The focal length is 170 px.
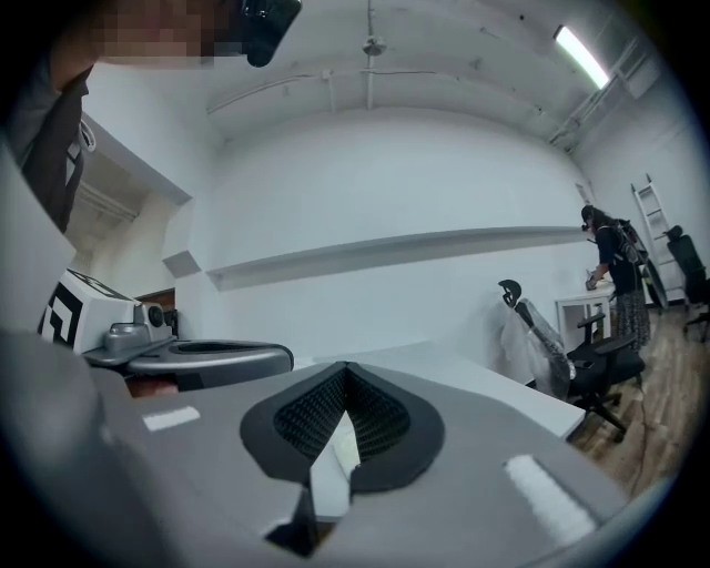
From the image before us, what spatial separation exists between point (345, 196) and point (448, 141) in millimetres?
1247

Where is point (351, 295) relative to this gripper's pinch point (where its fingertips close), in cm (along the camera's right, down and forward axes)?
(-0.3, 6.0, 109.1)

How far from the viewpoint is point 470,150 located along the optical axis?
120.8cm

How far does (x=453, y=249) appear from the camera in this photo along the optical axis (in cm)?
121.2

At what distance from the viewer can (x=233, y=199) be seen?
3.984 ft

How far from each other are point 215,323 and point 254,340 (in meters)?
0.369

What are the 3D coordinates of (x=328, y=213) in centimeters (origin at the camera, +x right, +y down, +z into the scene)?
(-16.6, -47.1, 113.5)

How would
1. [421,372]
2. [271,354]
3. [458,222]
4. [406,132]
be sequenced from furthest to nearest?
1. [406,132]
2. [458,222]
3. [421,372]
4. [271,354]

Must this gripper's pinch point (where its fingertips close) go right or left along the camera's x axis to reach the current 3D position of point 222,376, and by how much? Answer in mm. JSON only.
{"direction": "left", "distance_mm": 74}

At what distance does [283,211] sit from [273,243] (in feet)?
0.862

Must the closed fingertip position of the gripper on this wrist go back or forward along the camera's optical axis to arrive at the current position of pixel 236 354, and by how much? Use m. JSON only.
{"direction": "back", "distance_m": 0.020}

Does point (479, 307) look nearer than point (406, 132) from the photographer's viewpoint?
Yes

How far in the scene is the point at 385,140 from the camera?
4.073ft

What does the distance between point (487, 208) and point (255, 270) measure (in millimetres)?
1978

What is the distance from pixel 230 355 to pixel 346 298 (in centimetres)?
111.7

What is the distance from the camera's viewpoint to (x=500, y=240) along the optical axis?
3.951ft

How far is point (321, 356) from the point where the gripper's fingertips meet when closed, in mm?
1159

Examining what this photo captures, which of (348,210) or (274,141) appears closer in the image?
(348,210)

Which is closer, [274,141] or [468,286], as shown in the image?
[468,286]

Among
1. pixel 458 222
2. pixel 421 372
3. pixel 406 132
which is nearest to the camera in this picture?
pixel 421 372

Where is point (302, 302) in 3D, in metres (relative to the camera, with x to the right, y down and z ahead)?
(-0.372, 0.165, 1.207)

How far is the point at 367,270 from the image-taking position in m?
1.220

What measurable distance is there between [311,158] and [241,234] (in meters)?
0.868

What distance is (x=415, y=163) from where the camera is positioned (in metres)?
1.185

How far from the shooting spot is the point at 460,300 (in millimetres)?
1147

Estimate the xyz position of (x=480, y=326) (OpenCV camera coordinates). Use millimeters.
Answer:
(1007, 367, 1103)

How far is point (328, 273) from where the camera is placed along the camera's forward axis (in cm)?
123.1
